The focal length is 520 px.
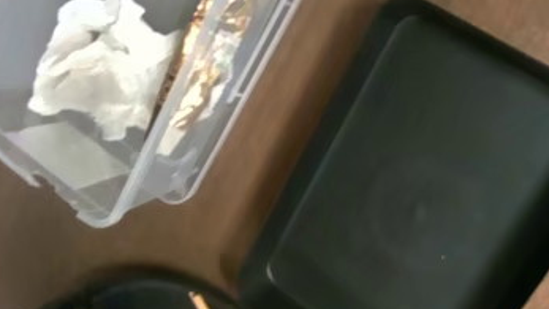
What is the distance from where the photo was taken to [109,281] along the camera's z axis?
1.728 feet

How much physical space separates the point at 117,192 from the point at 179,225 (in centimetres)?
8.6

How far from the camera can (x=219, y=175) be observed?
458 millimetres

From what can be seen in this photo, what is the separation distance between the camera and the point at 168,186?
0.437 meters

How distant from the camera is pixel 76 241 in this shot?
1.779 feet

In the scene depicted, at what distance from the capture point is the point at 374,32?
1.228 ft

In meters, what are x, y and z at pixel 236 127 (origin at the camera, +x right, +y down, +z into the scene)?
(-0.030, -0.023, 0.444)

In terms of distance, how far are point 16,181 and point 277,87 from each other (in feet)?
1.035

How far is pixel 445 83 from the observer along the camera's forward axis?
1.186ft

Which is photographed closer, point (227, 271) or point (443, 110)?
point (443, 110)

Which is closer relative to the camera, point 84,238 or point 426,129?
point 426,129

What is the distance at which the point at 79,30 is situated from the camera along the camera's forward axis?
17.71 inches

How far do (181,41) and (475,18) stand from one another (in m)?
0.235

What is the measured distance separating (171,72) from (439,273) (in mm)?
264

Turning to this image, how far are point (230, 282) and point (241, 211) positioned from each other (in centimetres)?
6.7

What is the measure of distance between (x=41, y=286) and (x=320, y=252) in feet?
1.040

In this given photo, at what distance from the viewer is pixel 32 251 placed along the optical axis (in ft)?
1.873

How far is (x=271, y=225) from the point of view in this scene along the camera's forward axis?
436 mm

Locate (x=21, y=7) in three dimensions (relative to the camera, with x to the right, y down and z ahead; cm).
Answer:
(-20.0, -11.8, 43.3)

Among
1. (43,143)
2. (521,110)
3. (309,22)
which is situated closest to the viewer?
(521,110)

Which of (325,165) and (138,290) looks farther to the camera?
(138,290)

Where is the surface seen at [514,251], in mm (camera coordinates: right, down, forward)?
(176, 71, 358)

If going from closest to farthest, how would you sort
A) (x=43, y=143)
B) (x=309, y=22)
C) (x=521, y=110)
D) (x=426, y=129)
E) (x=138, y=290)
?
(x=521, y=110) < (x=426, y=129) < (x=309, y=22) < (x=43, y=143) < (x=138, y=290)
